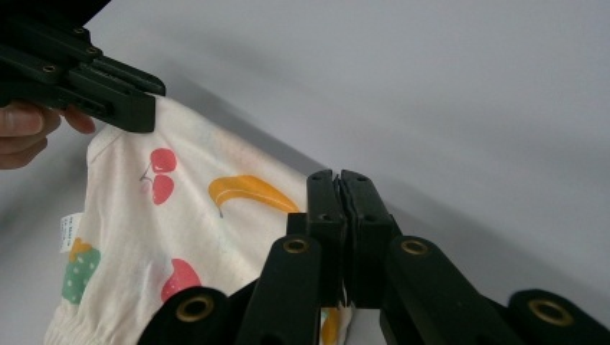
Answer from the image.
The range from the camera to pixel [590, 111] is 13.1 cm.
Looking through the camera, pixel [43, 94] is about 15.3 cm away.
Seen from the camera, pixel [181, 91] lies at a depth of 25.5 cm.
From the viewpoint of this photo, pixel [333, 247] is 7.4 cm away.
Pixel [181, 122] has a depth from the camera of 16.6 cm.
